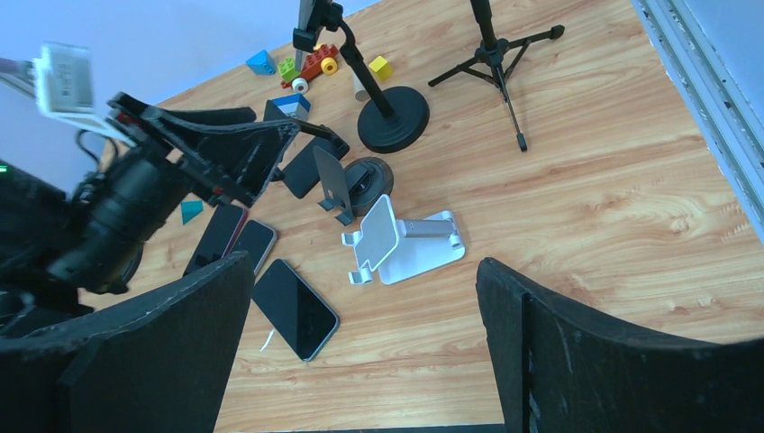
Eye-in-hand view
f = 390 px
1. depth from camera for the blue brick at column 261, row 63
Answer in a sentence.
The blue brick at column 261, row 63 sits 0.751 m from the camera.
2. will need to grip the phone at column 304, row 319, how wide is it
Answer in a sentence.
The width across the phone at column 304, row 319 works out to 0.073 m.
3. What's the distance from my viewpoint to the phone at column 304, row 319? Answer in a sentence.
In this image, the depth of the phone at column 304, row 319 is roughly 0.503 m.
